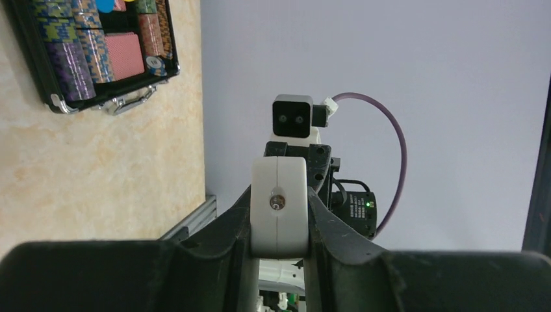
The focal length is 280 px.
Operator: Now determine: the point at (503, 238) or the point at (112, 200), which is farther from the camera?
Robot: the point at (503, 238)
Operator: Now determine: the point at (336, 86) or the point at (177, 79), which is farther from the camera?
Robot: the point at (336, 86)
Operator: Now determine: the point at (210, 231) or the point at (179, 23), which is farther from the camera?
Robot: the point at (179, 23)
